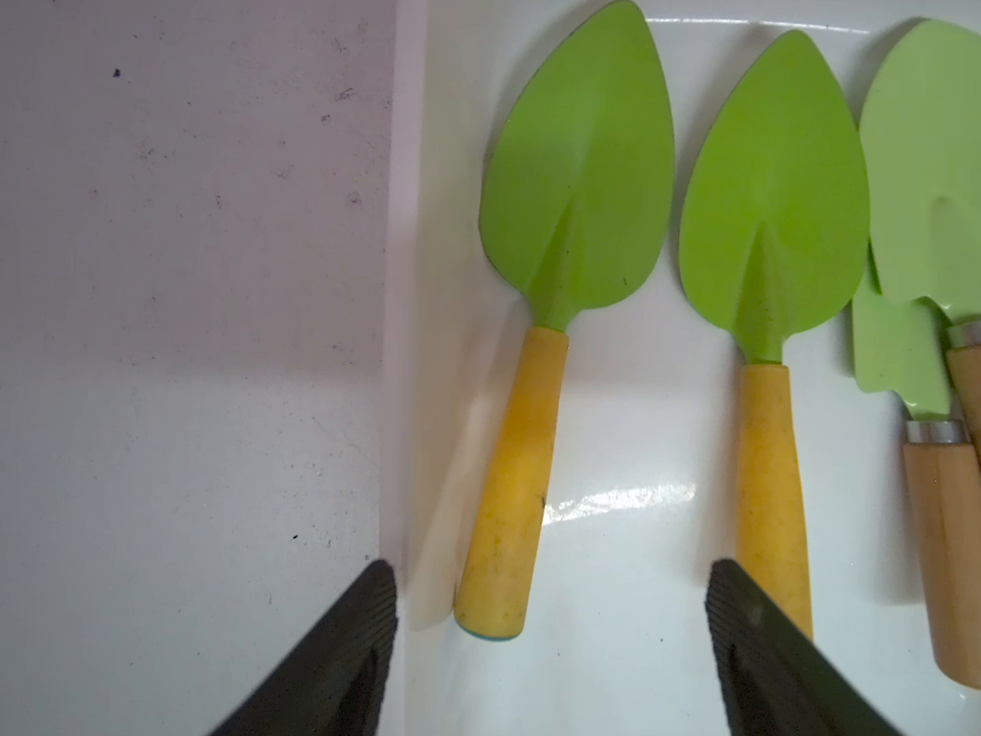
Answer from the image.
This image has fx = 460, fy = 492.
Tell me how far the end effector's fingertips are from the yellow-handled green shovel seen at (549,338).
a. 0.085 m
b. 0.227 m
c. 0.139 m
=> a
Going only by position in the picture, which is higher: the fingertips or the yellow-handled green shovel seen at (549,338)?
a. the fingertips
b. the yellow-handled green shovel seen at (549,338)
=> b
